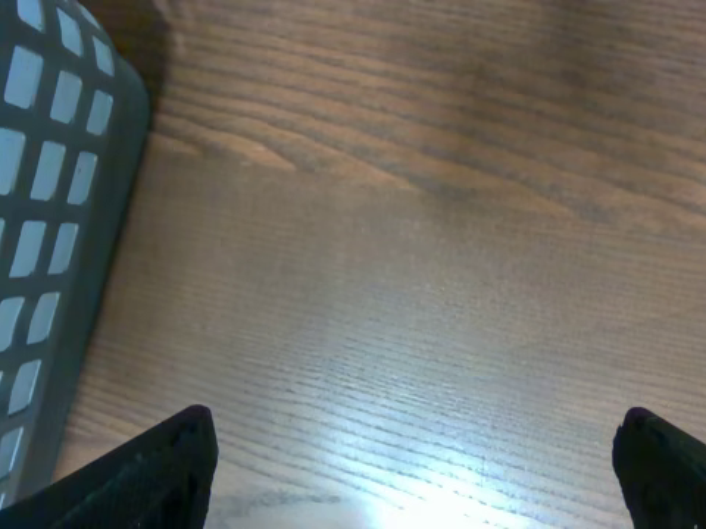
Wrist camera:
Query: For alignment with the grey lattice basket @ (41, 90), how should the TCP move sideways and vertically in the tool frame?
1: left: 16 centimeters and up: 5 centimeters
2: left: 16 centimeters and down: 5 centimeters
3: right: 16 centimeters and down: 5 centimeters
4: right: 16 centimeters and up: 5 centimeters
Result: 1
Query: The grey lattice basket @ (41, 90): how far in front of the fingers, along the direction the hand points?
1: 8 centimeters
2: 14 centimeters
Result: 2
